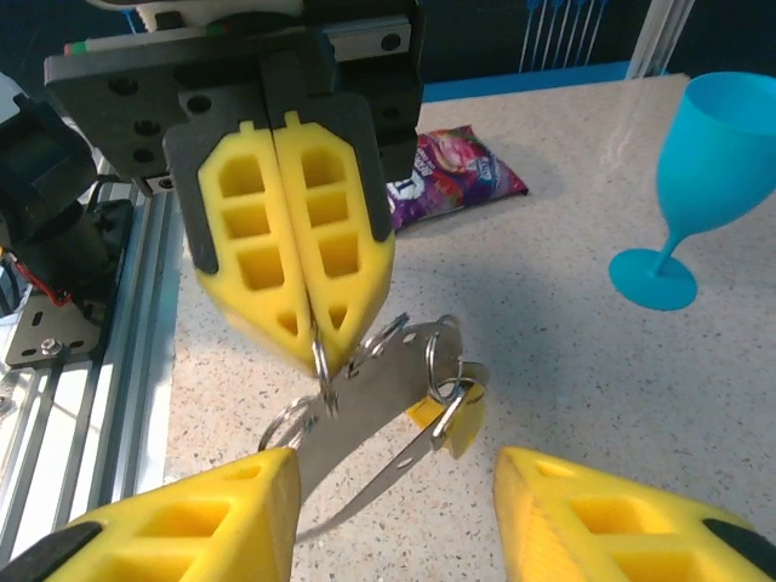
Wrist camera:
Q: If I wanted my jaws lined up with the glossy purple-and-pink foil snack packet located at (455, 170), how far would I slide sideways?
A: 64 millimeters to the right
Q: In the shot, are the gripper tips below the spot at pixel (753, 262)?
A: yes
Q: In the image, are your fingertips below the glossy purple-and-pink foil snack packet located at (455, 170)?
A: yes
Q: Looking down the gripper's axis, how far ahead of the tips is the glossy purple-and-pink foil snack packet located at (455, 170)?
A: 427 millimeters
